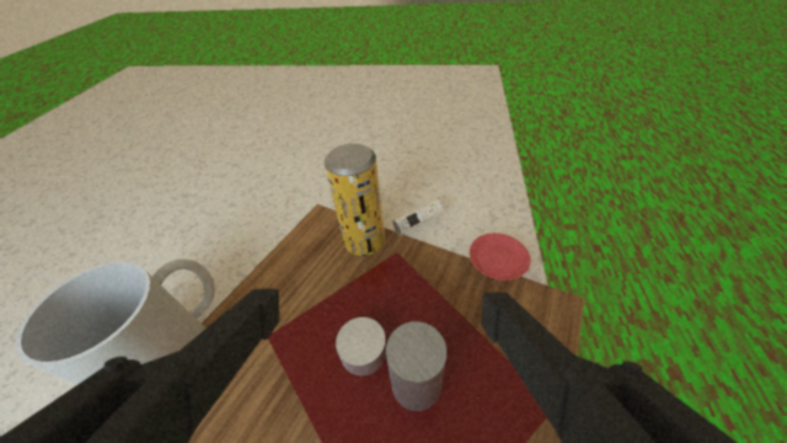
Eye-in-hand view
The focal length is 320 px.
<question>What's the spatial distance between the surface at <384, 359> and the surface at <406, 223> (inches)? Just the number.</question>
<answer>7</answer>
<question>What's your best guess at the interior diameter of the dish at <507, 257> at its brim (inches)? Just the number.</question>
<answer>3</answer>
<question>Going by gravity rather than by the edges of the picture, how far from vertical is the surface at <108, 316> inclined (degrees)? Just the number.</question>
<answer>0</answer>
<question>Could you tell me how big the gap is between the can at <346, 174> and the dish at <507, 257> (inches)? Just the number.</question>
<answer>4</answer>
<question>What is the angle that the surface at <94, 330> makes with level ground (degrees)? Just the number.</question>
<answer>90</answer>
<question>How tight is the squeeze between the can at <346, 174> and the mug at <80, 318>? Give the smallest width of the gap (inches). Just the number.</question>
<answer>6</answer>
